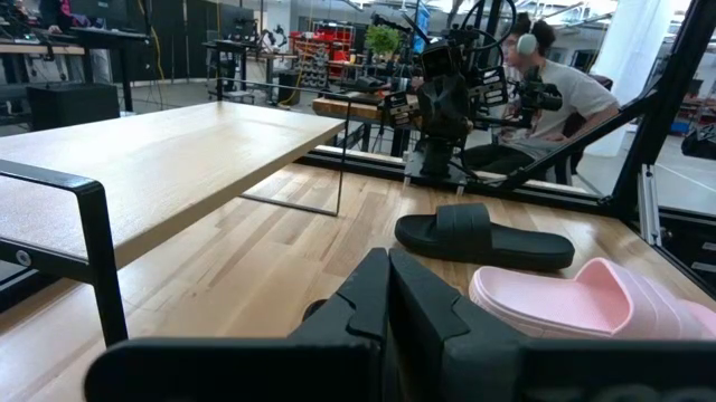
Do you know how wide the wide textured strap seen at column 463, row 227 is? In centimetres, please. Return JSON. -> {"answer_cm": 7}
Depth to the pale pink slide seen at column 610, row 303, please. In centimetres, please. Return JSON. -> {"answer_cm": 36}
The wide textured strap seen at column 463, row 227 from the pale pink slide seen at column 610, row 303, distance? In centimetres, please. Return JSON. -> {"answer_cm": 18}
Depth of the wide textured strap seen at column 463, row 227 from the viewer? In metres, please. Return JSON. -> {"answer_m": 0.48}
